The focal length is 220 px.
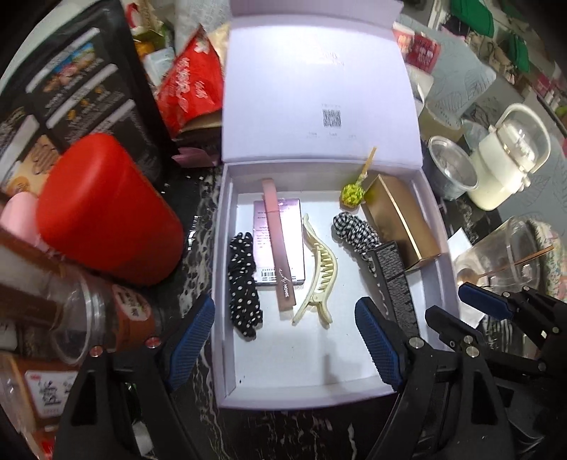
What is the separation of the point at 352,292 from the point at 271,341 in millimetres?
94

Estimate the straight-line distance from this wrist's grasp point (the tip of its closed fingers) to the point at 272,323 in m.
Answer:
0.082

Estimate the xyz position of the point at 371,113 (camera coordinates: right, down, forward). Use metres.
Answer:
(0.095, -0.135, 0.191)

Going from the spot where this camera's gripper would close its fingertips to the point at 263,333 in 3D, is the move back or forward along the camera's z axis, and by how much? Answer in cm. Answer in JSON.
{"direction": "forward", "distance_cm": 6.4}

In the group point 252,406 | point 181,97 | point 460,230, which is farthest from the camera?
point 460,230

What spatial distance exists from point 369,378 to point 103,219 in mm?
264

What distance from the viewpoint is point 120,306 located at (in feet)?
0.452

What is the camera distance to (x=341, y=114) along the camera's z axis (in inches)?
7.52

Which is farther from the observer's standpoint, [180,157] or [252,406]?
[180,157]

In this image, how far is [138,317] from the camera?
0.159 m

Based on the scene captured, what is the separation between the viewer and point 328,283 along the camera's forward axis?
21.0cm

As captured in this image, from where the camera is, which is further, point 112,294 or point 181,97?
point 181,97

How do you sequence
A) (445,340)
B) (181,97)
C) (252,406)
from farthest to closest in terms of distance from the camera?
(181,97)
(252,406)
(445,340)

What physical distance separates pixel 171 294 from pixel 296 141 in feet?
0.677

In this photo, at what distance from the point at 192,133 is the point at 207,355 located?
0.812ft

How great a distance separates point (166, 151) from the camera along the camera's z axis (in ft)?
0.754

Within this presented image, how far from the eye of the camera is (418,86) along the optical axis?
237 millimetres

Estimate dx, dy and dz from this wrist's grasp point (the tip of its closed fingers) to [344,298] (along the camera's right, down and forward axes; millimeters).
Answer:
(63, 24, 76)

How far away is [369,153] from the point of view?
0.200m

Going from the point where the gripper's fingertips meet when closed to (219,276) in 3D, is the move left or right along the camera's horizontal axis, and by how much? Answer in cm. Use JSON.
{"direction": "left", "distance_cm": 5.1}

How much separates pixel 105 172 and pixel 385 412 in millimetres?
329

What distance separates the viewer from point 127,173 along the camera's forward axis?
4.82 inches

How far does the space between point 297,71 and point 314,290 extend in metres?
0.231

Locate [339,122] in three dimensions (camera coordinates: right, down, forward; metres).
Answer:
(0.058, -0.118, 0.193)

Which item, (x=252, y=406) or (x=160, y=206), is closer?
(x=252, y=406)

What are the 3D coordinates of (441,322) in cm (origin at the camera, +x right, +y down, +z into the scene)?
(11.3, 5.9, 11.5)

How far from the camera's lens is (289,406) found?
125mm
